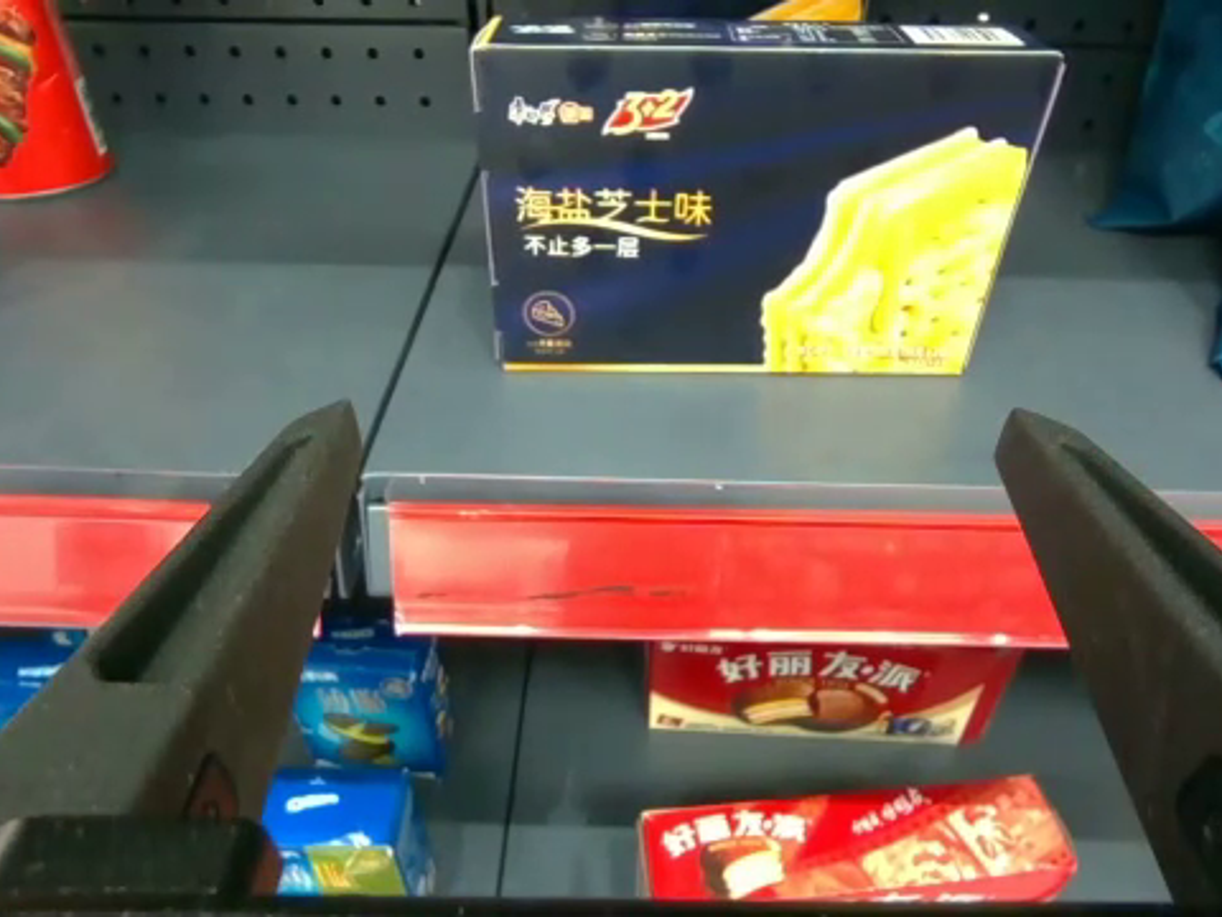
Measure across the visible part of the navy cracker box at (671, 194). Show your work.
Actual size ≈ 16.5 cm
Edges: (485, 192), (1017, 200)
Size in pixels = √((1017 - 485)² + (200 - 192)²) = 532 px
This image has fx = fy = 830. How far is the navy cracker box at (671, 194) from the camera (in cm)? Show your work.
Depth = focal length · actual size / size in pixels = 830 · 16.5 / 532 = 25.7 cm
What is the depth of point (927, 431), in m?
0.271
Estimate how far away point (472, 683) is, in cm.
68.7
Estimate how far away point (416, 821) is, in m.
0.520
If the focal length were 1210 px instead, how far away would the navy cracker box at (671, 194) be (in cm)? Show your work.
Depth = focal length · actual size / size in pixels = 1210 · 16.5 / 532 = 37.5 cm
